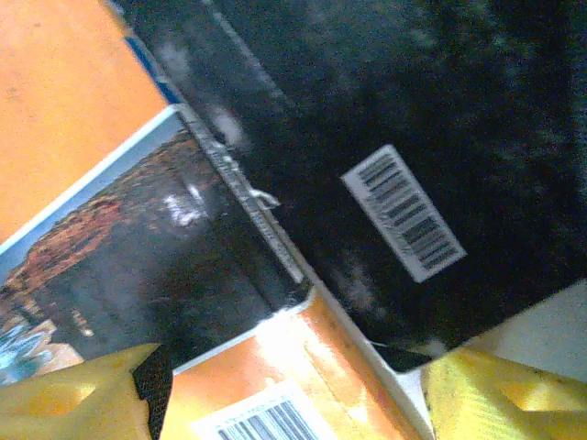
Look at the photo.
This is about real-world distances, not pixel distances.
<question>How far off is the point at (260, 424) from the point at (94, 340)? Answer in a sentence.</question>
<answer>distance from the point at (94, 340) to the point at (260, 424) is roughly 5.4 centimetres</answer>
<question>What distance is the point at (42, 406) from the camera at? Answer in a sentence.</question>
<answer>The image puts the point at (42, 406) at a depth of 6.8 centimetres.</answer>
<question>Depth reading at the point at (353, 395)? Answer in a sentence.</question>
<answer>From where the picture was taken, the point at (353, 395) is about 9.3 centimetres away.</answer>
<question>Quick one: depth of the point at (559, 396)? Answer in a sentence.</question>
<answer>From the look of it, the point at (559, 396) is 6.6 centimetres from the camera.</answer>
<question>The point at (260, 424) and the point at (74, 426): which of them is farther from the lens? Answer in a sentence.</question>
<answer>Checking the point at (260, 424) against the point at (74, 426), the farther from the camera turns out to be the point at (260, 424).</answer>
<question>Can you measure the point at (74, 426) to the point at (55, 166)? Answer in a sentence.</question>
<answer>The point at (55, 166) lies at a distance from the point at (74, 426) of about 6.5 centimetres.</answer>
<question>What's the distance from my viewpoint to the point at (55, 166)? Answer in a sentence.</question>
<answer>The point at (55, 166) has a depth from the camera of 9.3 centimetres.</answer>
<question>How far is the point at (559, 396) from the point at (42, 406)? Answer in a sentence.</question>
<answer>The distance separating the point at (559, 396) and the point at (42, 406) is roughly 9.7 centimetres.</answer>
